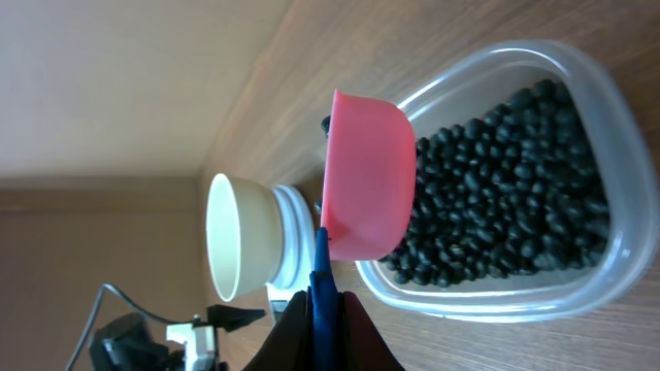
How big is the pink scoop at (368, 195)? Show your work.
True size: about 6.8 cm
Opposite edges: (363, 259), (376, 99)
Size in the image = sqrt((376 - 363)^2 + (259 - 99)^2) = 161 px
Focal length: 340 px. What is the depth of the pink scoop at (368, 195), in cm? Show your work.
Distance from the camera = focal length * true size / size in the image = 340 * 6.8 / 161 = 14.4 cm
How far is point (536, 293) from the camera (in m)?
0.134
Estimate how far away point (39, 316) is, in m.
0.880
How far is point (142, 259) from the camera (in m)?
1.029
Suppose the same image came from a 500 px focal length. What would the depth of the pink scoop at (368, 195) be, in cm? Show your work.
Distance from the camera = focal length * true size / size in the image = 500 * 6.8 / 161 = 21.1 cm
